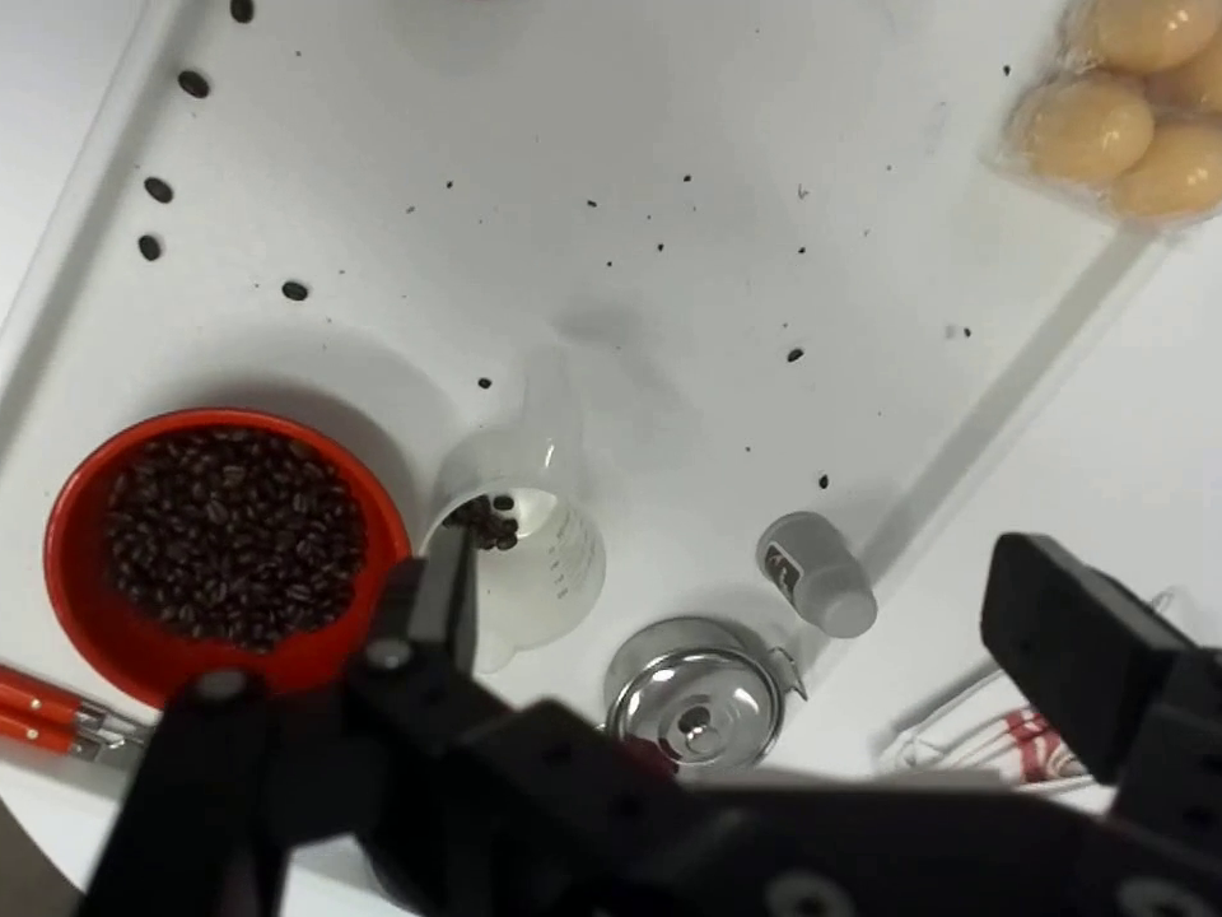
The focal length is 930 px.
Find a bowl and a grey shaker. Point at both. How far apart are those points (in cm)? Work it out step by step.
Bowl: at (69, 561), depth: about 41.6 cm
Grey shaker: at (815, 575), depth: about 45.1 cm
Difference across the image: about 34.2 cm
Depth difference = 45.1 - 41.6 = 3.5 cm
Straight-line distance = sqrt(difference across the image^2 + depth difference^2) = sqrt(34.2^2 + 3.5^2) = 34.4 cm
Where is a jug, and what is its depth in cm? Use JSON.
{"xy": [532, 580], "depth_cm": 49.9}
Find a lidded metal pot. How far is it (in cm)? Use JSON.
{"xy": [691, 701], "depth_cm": 49.2}
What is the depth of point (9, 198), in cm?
40.9
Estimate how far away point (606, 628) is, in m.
0.52
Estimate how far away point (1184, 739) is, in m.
0.10
